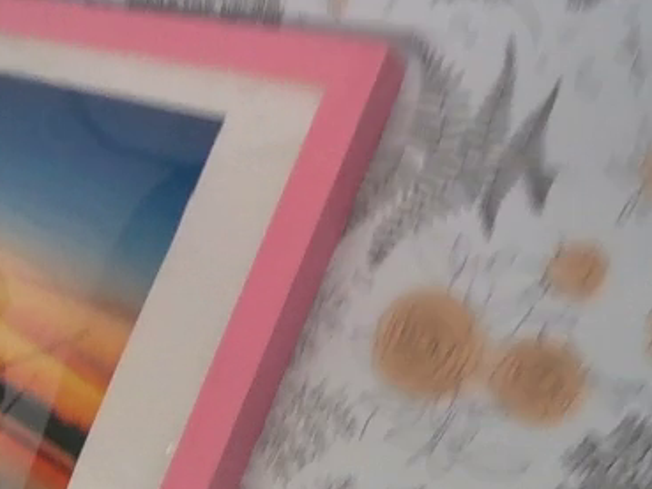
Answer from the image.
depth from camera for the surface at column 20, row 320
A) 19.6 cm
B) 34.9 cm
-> B)
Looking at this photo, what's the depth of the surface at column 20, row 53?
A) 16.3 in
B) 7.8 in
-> A)
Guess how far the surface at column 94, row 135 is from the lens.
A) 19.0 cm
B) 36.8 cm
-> B)
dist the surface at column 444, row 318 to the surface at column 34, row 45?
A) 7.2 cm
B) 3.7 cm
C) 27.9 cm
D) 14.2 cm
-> C)
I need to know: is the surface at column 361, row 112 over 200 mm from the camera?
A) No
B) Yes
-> B)
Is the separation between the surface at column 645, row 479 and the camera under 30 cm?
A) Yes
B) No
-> A)
